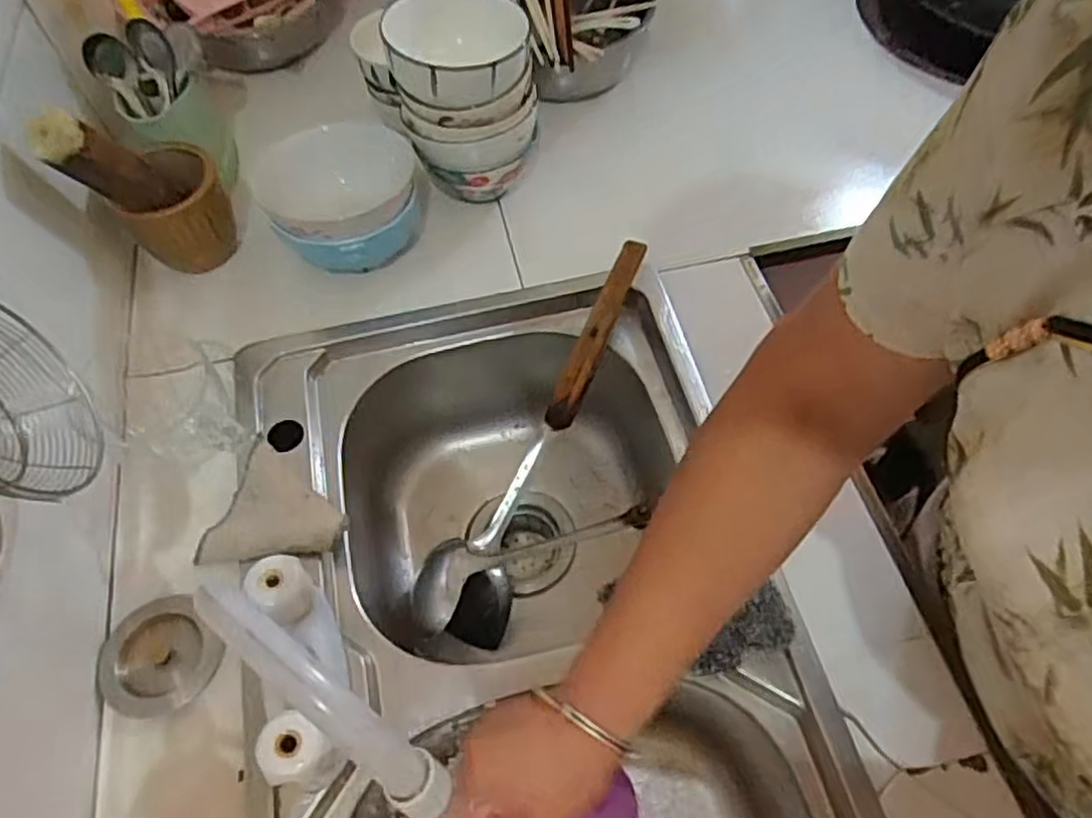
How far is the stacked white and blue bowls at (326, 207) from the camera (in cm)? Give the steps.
Opposite edges: (249, 188), (426, 188)
Actual size ≈ 16.6 cm
Apparent size = 426 - 249 = 177 px
Focal length ≈ 730 px
Distance = focal length × actual size / apparent size = 730 × 16.6 / 177 = 68.5 cm
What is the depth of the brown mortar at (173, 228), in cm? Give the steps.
Opposite edges: (141, 154), (238, 234)
Actual size ≈ 11.9 cm
Apparent size = √((238 - 141)² + (234 - 154)²) = 126 px
Distance = focal length × actual size / apparent size = 730 × 11.9 / 126 = 68.9 cm
